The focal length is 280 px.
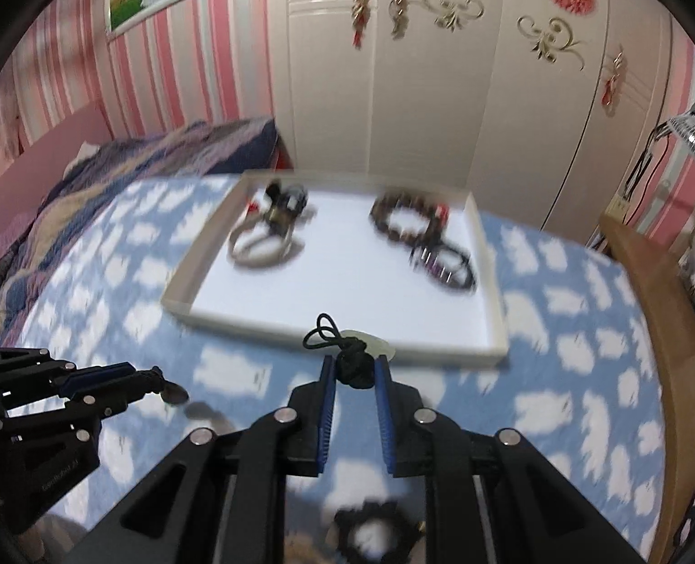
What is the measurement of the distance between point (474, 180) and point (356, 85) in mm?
582

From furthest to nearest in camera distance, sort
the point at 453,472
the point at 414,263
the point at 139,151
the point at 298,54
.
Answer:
1. the point at 139,151
2. the point at 298,54
3. the point at 414,263
4. the point at 453,472

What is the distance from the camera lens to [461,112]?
793 mm

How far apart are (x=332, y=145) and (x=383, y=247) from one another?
872 millimetres

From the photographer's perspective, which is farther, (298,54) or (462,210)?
(298,54)

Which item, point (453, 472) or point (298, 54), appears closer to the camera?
point (453, 472)

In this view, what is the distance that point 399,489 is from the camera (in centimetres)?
16.9

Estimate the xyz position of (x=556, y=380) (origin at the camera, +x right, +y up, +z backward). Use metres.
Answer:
(0.215, -0.099, -0.214)

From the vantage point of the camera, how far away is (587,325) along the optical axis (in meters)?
0.25

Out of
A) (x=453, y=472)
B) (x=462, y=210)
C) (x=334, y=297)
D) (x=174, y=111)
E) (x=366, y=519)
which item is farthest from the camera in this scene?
(x=174, y=111)

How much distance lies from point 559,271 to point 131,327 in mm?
547

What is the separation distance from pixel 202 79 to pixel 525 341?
2.16 metres

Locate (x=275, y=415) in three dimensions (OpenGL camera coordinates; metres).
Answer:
(-0.023, -0.041, -0.078)

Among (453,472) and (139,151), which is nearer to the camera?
(453,472)

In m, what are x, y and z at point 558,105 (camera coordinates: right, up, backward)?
(0.733, 0.632, -0.621)

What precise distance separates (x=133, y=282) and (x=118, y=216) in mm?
214

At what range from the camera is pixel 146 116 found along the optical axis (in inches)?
61.46

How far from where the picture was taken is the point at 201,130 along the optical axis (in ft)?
3.81

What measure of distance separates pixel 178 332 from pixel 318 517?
22.0 cm

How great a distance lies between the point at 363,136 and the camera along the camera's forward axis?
97.0 cm

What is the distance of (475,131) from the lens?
83.0 cm

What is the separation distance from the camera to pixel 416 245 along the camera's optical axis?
1.039 ft

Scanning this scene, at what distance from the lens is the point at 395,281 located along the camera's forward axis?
294 mm
